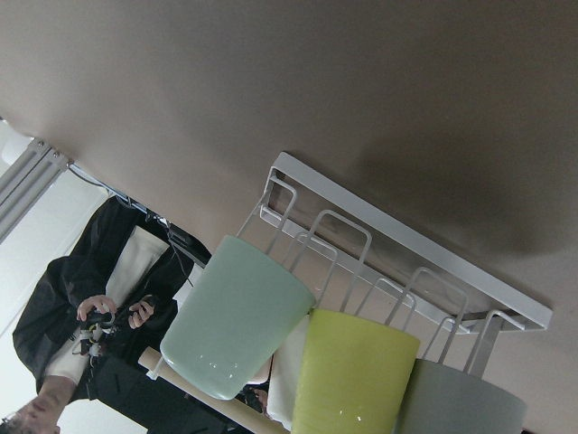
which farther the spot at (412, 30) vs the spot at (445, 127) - the spot at (445, 127)
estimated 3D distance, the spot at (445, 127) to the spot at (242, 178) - 23.0 centimetres
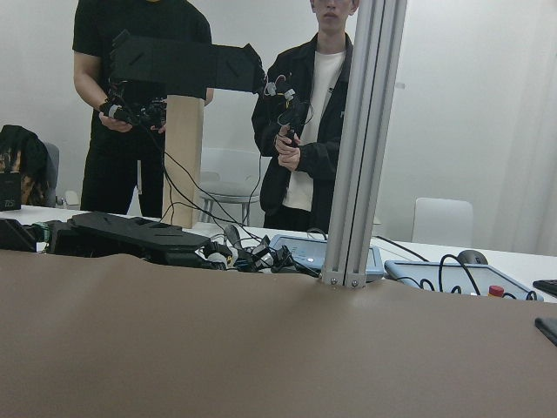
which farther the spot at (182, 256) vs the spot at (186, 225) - the spot at (186, 225)
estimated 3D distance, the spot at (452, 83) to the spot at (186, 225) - 196.7 centimetres
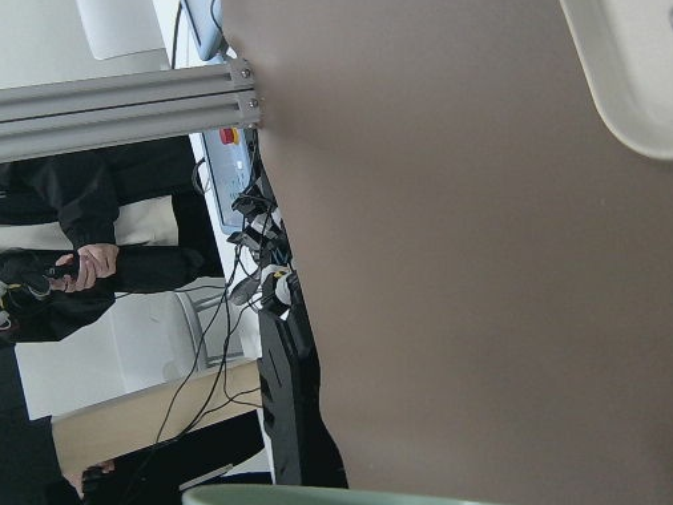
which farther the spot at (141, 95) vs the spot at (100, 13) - the spot at (100, 13)
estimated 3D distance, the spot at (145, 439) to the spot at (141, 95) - 76.6 centimetres
